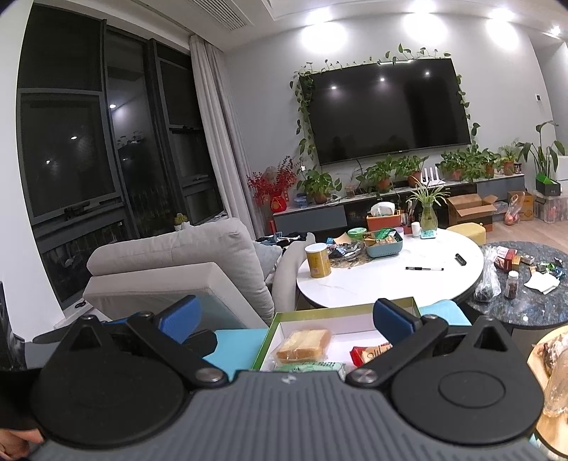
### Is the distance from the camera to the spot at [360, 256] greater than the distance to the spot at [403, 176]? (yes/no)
no

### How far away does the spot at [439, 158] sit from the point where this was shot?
About 2.16 metres from the camera.

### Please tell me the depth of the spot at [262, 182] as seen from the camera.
It's roughly 2.51 metres from the lens.

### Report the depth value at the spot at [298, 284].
0.98 metres or so.

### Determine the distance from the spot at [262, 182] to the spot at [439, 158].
Looks like 1.75 metres.

